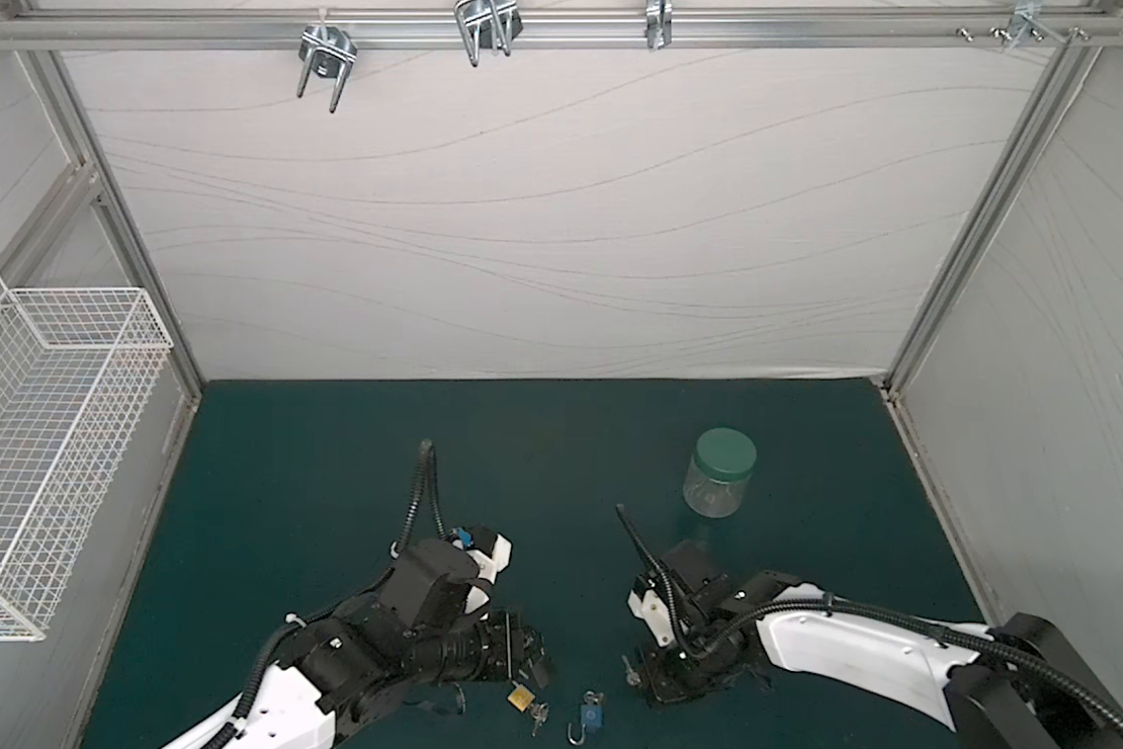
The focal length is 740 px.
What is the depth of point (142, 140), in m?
0.947
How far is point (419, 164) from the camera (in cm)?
96.7
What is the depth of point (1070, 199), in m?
0.905
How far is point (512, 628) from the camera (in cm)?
67.6
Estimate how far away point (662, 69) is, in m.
0.882
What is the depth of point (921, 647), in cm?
52.3
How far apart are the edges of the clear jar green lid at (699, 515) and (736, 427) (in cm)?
14.7
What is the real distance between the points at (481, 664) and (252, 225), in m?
0.709
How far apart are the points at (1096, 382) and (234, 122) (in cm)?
108.5
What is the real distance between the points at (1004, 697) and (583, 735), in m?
0.498
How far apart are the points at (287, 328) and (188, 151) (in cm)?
30.6
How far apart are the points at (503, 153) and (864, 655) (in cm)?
72.5
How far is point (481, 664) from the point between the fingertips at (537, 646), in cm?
11.0
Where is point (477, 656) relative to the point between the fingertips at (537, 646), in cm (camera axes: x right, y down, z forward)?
-5.7, -1.7, -10.0
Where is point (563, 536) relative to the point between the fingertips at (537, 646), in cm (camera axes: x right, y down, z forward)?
2.5, -11.6, -1.9
